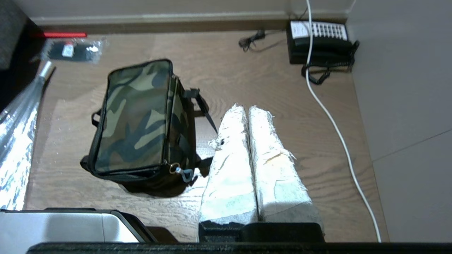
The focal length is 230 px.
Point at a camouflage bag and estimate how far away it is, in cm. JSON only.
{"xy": [142, 156], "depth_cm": 52.5}
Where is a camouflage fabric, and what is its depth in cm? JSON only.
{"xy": [137, 108], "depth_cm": 57.1}
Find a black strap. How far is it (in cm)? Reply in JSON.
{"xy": [190, 94], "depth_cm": 65.0}
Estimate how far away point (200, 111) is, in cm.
75.5
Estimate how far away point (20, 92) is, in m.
0.783
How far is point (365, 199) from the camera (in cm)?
64.2
